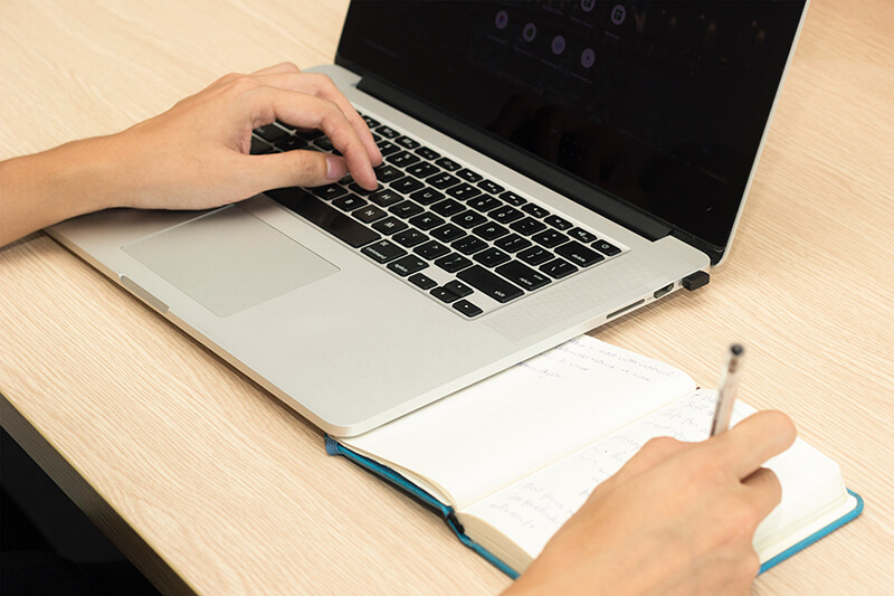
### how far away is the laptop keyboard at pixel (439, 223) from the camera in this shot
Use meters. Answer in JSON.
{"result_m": 0.852}

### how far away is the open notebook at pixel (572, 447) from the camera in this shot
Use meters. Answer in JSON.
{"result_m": 0.707}

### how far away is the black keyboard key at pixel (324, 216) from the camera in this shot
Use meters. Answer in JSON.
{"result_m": 0.863}

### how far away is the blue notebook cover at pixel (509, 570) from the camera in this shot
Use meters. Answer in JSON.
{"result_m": 0.661}

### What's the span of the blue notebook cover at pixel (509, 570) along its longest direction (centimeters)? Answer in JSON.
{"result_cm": 24.4}

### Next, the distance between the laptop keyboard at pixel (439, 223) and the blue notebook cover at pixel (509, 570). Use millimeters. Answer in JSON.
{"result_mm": 254}

